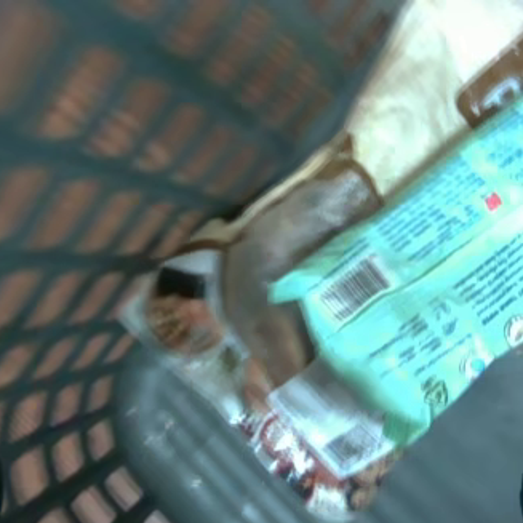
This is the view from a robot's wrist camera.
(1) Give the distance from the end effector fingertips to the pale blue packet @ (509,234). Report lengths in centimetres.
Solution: 14.8 cm
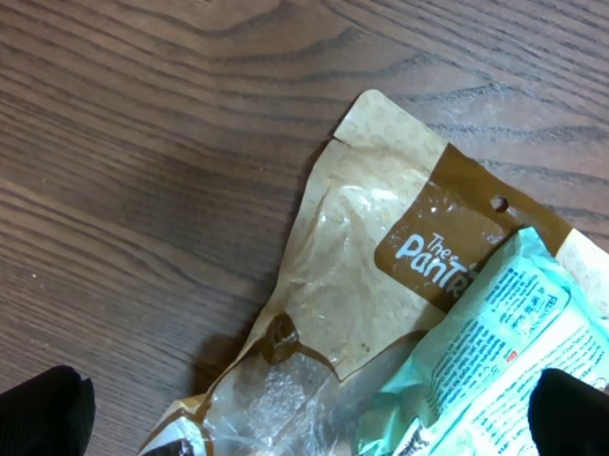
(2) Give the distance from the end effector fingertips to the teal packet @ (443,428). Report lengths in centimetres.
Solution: 10.5 cm
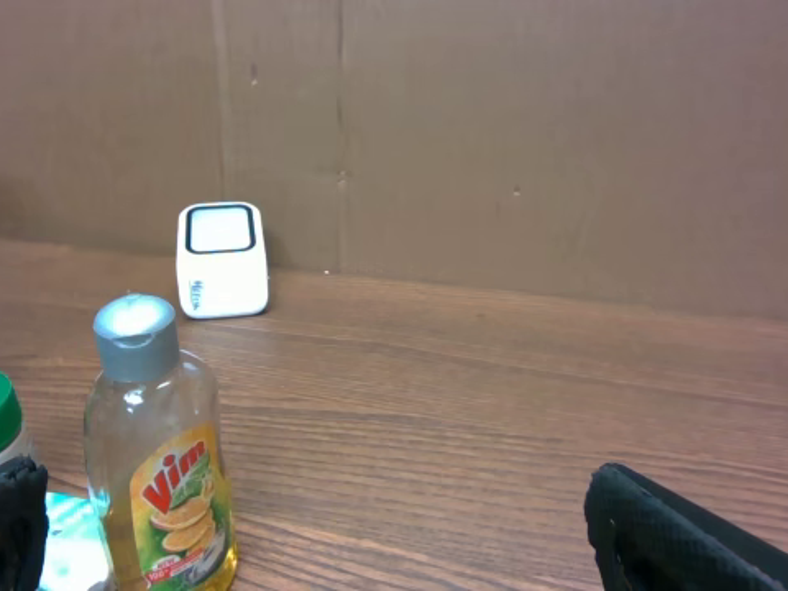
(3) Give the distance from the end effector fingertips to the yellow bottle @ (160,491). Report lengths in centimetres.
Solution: 16.0 cm
